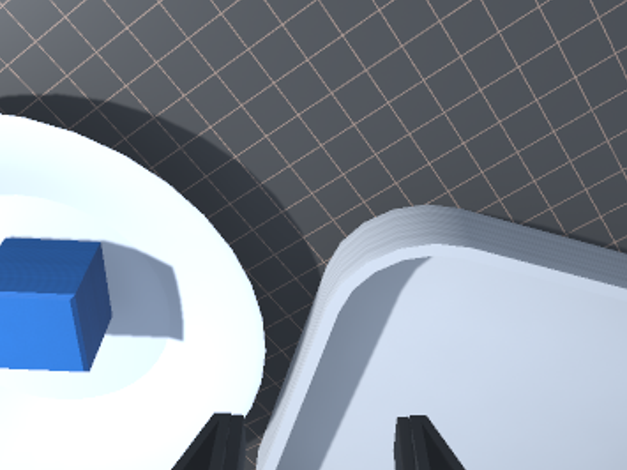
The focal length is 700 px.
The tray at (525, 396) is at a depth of 27.8 cm.
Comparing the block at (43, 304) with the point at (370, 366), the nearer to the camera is the block at (43, 304).
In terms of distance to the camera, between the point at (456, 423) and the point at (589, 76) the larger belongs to the point at (456, 423).
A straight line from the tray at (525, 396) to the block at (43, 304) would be 18.4 cm long.
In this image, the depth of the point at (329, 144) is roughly 22.4 cm.
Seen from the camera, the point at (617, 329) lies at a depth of 25.8 cm.
